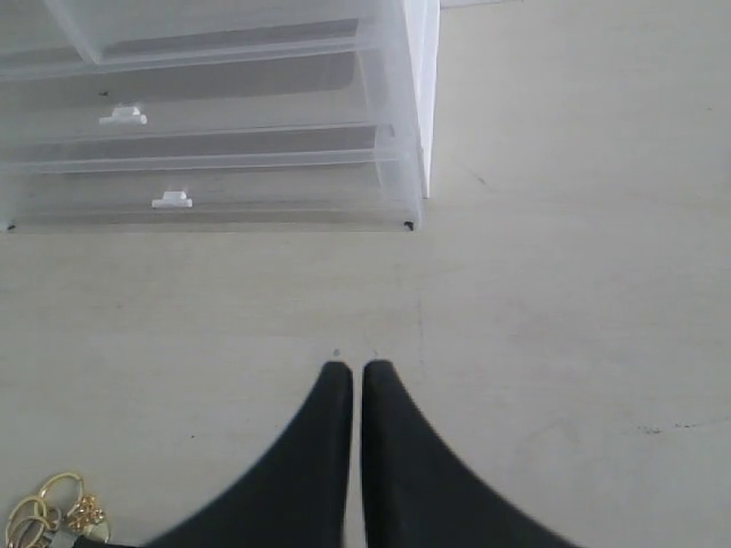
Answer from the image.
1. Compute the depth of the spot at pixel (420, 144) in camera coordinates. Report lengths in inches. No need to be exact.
14
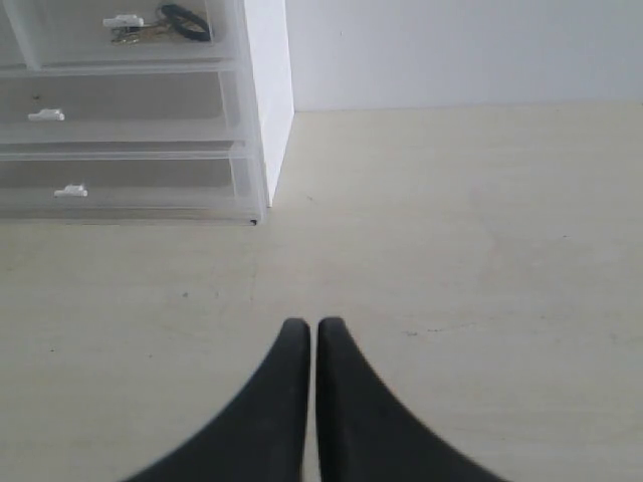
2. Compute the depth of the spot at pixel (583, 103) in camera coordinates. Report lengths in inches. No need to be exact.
25
